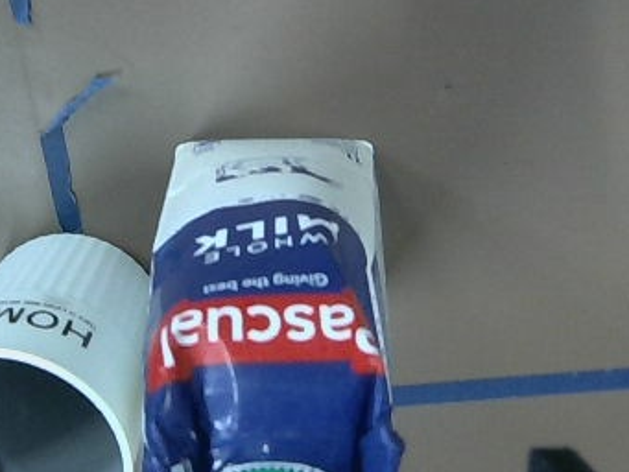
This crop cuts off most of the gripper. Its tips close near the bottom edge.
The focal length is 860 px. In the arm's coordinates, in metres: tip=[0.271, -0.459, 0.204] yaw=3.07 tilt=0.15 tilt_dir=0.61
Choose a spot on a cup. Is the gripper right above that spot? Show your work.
Cup: pixel (28, 356)
Spot straight below the gripper: (270, 343)
Error right in the picture: about -0.083 m
Error up in the picture: about -0.031 m
Picture right, in the arm's axes = (cos(yaw), sin(yaw)) = (cos(3.07), sin(3.07)) = (-0.997, 0.072)
Picture up, in the arm's axes = (-sin(yaw), cos(yaw)) = (-0.072, -0.997)
Move = error right * picture right + error up * picture up = -0.083 * (-0.997, 0.072) + (-0.031) * (-0.072, -0.997) = (0.085, 0.025) m
Target = tip + move = (0.271, -0.459) + (0.085, 0.025) = (0.356, -0.434) m
Length of the move = sqrt(0.085^2 + 0.025^2) = 0.089 m
Lined up (within 0.02 m)? 0.089 >= 0.02, so no
